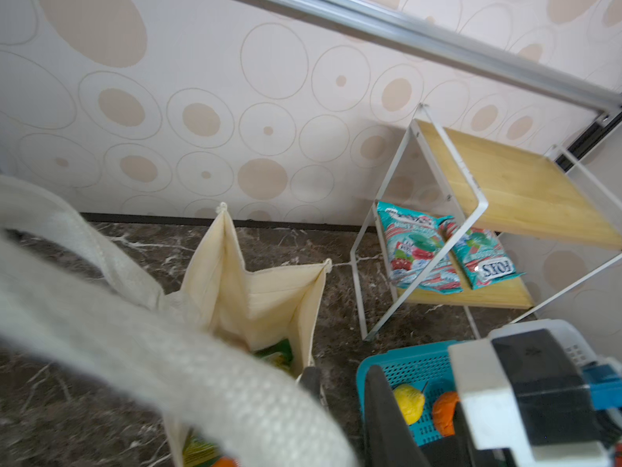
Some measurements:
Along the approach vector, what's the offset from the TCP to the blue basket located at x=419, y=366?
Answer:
244 mm forward.
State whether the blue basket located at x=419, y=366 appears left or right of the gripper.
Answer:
Confirmed: right.
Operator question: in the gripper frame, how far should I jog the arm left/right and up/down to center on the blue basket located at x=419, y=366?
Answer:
It's 138 mm right and 305 mm down.
